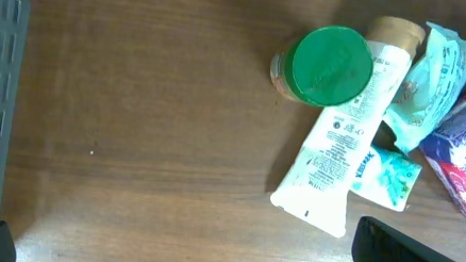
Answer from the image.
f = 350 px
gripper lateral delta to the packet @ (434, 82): Right 226 mm
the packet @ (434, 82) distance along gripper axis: 224 mm
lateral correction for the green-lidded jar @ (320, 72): Right
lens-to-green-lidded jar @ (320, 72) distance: 278 mm
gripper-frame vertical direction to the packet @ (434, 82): Down
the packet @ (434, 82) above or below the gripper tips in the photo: Above
